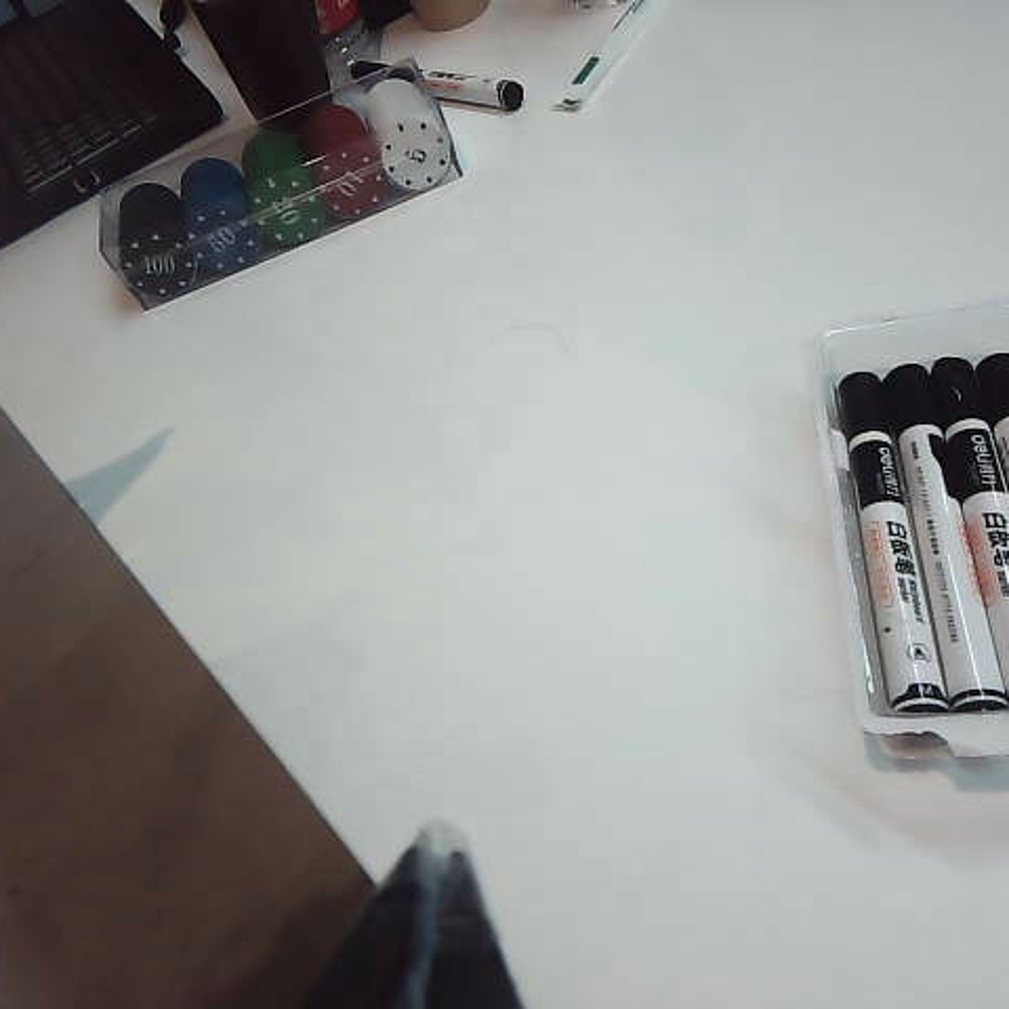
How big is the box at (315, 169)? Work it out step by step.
Real size ≈ 20.5 cm
Edge pixels: (104, 258), (443, 116)
Size in the image = √((443 - 104)² + (258 - 116)²) = 368 px
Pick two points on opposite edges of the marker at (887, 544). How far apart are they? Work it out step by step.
Real size ≈ 1.5 cm
Edge pixels: (864, 549), (913, 539)
Size in the image = √((913 - 864)² + (549 - 539)²) = 50 px
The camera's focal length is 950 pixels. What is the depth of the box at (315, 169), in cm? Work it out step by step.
Distance = focal length × real size / size in the image = 950 × 20.5 / 368 = 52.9 cm
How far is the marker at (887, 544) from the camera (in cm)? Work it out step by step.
Distance = focal length × real size / size in the image = 950 × 1.5 / 50 = 28.5 cm
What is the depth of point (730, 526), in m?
0.35
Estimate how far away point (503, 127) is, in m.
0.58
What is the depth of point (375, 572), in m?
0.38
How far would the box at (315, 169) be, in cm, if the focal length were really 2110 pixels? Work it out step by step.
Distance = focal length × real size / size in the image = 2110 × 20.5 / 368 = 117.5 cm
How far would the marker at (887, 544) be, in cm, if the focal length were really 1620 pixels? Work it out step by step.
Distance = focal length × real size / size in the image = 1620 × 1.5 / 50 = 48.6 cm
